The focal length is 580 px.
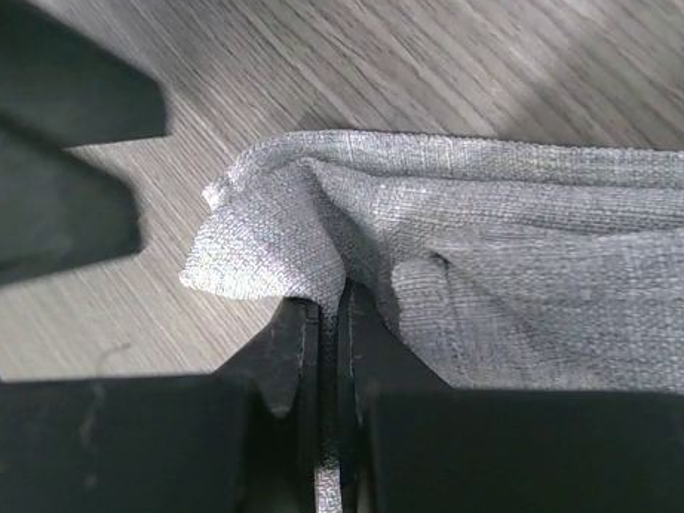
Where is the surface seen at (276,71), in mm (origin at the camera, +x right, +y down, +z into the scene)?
(-17, -47, 147)

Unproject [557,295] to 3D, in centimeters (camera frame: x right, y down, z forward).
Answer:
(4.2, 0.8, 11.3)

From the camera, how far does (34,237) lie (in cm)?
9.3

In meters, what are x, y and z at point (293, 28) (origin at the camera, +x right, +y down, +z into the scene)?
(-0.012, -0.056, 0.140)

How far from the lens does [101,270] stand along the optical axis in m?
0.224

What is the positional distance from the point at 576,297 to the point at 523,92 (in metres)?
0.042

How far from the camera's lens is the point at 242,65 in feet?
0.500

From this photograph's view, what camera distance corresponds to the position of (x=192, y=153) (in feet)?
0.571

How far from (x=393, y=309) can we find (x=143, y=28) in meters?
0.113

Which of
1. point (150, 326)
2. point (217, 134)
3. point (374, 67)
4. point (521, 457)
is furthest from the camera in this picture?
point (150, 326)

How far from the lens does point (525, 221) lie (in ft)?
0.379

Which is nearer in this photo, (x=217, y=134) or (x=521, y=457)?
(x=521, y=457)

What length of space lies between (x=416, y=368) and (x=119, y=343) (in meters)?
0.176

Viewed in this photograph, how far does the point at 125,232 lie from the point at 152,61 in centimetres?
9.4

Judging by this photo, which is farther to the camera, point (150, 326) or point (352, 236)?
point (150, 326)

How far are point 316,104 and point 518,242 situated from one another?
0.062 m

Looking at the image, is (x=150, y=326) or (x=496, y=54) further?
(x=150, y=326)

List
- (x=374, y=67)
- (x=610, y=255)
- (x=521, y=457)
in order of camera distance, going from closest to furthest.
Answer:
1. (x=521, y=457)
2. (x=610, y=255)
3. (x=374, y=67)

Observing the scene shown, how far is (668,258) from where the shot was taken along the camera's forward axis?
102 mm

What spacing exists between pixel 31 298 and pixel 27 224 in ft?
0.646

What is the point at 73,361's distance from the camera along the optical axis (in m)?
0.260

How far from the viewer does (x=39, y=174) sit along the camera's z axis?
89mm

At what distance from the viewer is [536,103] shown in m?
0.114
